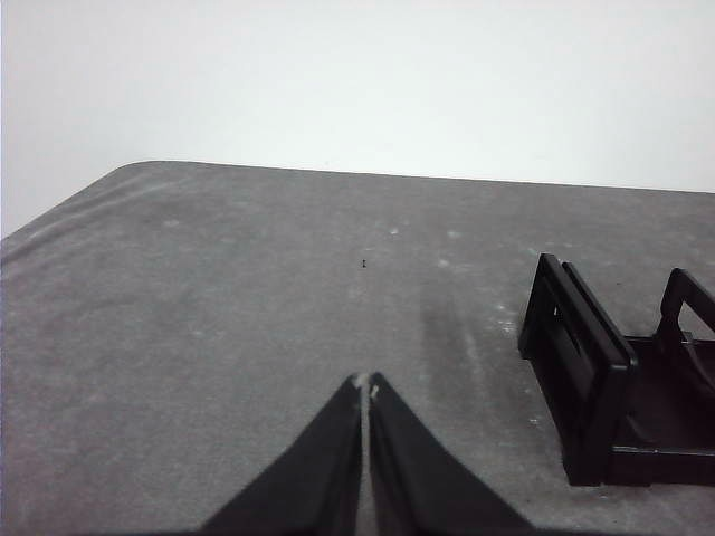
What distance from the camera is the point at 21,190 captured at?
0.761 meters

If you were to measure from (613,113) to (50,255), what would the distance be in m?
0.671

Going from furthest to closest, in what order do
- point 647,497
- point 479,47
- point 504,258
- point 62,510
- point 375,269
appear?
point 479,47, point 504,258, point 375,269, point 647,497, point 62,510

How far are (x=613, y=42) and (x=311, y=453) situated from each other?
69.8cm

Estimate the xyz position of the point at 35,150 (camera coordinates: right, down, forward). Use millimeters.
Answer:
(-476, -171, 733)

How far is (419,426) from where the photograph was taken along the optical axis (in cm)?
9.5

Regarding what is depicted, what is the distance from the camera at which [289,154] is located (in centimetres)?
71.5

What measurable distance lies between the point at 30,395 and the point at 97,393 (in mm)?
39

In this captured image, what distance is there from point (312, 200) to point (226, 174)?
15.3 cm

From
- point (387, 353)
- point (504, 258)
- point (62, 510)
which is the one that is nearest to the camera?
point (62, 510)

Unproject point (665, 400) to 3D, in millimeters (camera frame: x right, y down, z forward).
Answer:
(190, 84, 325)

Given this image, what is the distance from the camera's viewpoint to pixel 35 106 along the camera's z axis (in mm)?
704

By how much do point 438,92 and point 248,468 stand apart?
54.4cm

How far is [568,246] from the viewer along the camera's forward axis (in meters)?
0.534

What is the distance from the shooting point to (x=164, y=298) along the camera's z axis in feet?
1.345

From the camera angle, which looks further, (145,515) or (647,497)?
(647,497)

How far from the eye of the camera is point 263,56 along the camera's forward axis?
2.160 feet

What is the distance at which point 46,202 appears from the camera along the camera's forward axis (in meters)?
0.769

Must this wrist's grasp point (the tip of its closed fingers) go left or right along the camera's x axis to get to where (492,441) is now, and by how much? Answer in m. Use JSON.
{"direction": "right", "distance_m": 0.071}

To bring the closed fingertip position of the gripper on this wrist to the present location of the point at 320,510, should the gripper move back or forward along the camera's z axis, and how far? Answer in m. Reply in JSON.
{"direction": "back", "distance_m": 0.052}

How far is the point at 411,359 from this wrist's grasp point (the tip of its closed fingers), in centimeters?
23.6

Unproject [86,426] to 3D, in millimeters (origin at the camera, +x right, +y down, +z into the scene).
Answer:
(-158, 89, 289)

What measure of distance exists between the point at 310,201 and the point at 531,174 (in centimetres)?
31.5

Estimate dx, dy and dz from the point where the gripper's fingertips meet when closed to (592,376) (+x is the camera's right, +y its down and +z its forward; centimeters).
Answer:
(11.0, 2.4, 12.7)

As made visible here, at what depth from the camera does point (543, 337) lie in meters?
0.334

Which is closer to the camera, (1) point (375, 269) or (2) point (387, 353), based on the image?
(2) point (387, 353)

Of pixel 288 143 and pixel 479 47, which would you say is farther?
pixel 288 143
